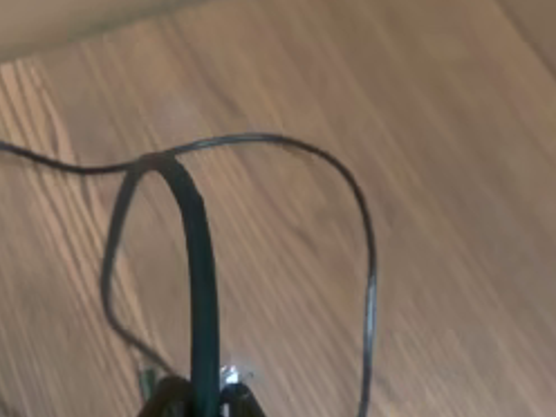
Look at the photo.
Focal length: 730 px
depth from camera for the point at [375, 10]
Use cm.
60.0 cm
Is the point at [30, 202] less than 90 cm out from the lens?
Yes
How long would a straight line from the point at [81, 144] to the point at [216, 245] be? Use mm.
119 mm
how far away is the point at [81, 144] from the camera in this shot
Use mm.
502 mm
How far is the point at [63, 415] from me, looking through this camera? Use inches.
17.0 in
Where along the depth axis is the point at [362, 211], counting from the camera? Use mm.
526 mm
